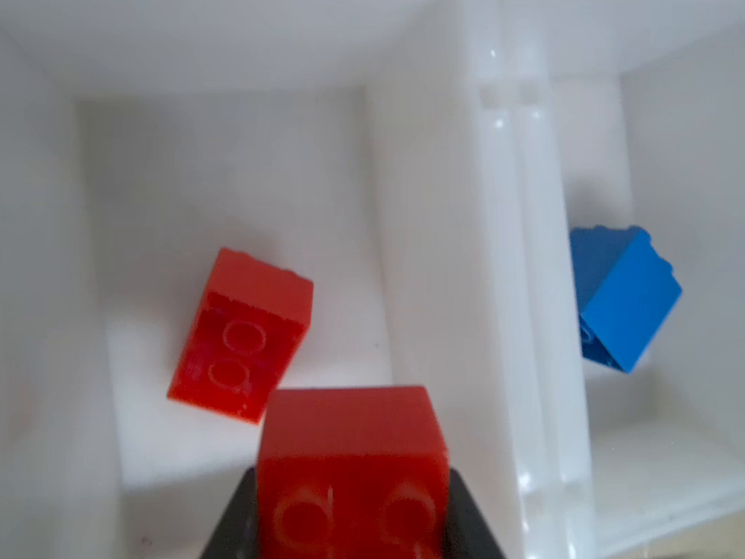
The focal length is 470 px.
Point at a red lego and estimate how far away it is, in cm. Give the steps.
Position in the image: (351, 460)
Edges: (258, 524), (444, 524)
Span in the image = 444 - 258 = 186 px
Actual span ~ 2.9 cm
Distance from the camera = focal length * actual span / span in the image = 470 * 2.9 / 186 = 7.3 cm
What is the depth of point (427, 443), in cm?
7.6
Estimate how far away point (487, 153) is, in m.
0.109
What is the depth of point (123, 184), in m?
0.158
